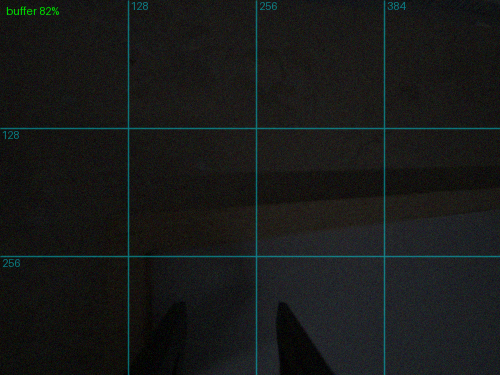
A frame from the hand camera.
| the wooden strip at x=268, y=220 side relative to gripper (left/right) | right |
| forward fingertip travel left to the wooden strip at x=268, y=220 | 0.04 metres |
